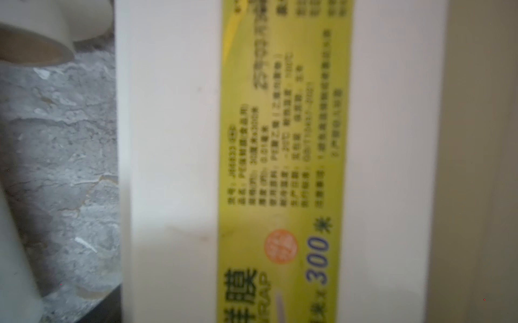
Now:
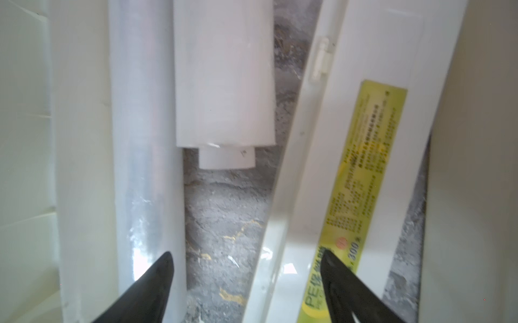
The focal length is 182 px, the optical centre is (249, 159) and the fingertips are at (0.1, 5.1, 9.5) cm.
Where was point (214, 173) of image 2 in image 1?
[10, 101]
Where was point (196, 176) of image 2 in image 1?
out of view
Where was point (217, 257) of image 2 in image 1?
[58, 243]
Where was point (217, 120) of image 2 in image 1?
out of view
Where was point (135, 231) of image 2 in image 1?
out of view
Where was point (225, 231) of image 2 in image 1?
[59, 200]
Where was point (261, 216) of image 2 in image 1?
[113, 167]
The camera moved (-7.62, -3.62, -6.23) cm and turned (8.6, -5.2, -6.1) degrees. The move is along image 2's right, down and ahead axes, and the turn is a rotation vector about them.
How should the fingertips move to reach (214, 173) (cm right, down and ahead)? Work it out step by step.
In image 1: (10, 101)
Lens distortion: small
Without the rotation = (10, 101) rotated by (-8.6, 5.2, 6.1) degrees = (63, 114)
Shift in x = 63 − 214 = -151 px
Pixels from centre = 63 − 249 = -186 px
Depth = (focal length × move right − pixels from centre × move ahead) ÷ shift = (182 × (-7.62) − (-186) × (-6.23)) ÷ (-151) = (-1386.84 − 1158.78) ÷ (-151) = -2545.62 ÷ (-151) = 16.9 cm
Right of the camera = (x − centre x) × depth ÷ focal length = (214 − 249) × 16.9 ÷ 182 = -3.2 cm
Down from the camera = (y − centre y) × depth ÷ focal length = (173 − 159) × 16.9 ÷ 182 = 1.3 cm
Offset = (right, down, depth) − fingertips = (-3.2, 1.3, 16.9) − (0.1, 5.1, 9.5) = (-3.3, -3.8, 7.4) cm
Is that point where the fingertips would close? no
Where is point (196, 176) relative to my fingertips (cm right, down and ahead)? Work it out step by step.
In image 1: out of view, so can't triangulate
Estimated depth ≈ 16.9 cm
Right of the camera = (x − centre x) × depth ÷ focal length = (196 − 249) × 16.9 ÷ 182 = -4.9 cm
Down from the camera = (y − centre y) × depth ÷ focal length = (176 − 159) × 16.9 ÷ 182 = 1.6 cm
Offset = (right, down, depth) − fingertips = (-4.9, 1.6, 16.9) − (0.1, 5.1, 9.5) = (-5.0, -3.5, 7.4) cm
Is that point where the fingertips would close? no
